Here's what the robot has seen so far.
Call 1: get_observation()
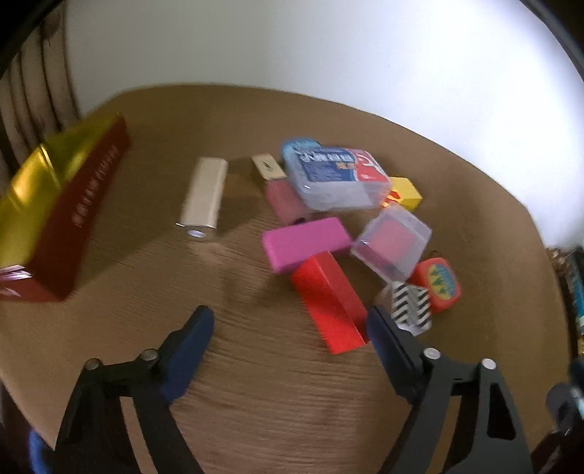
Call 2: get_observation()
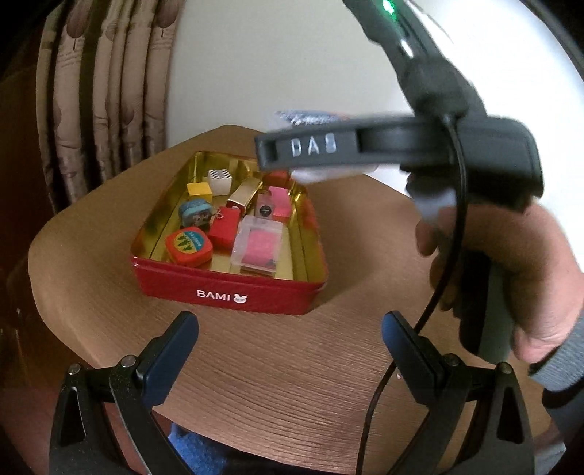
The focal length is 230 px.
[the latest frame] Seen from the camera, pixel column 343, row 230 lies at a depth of 35.3 centimeters.
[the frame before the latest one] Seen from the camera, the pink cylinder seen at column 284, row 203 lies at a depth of 18.0 centimeters.
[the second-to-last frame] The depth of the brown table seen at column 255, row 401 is 10.7 centimeters.
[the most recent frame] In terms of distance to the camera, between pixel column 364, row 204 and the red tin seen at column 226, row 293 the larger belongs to pixel column 364, row 204.
